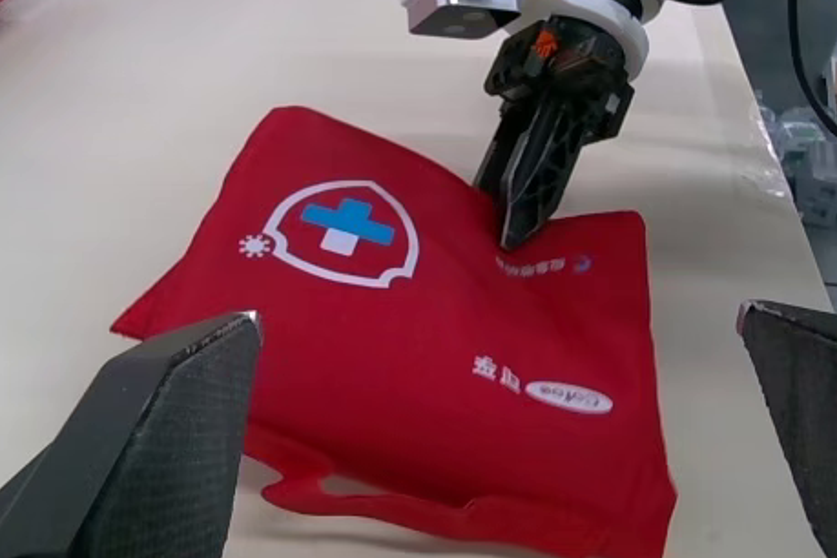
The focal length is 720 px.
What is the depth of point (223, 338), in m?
0.088
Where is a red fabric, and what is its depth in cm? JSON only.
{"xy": [380, 392], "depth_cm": 22.1}
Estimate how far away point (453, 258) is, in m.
0.270
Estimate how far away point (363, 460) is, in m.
0.221
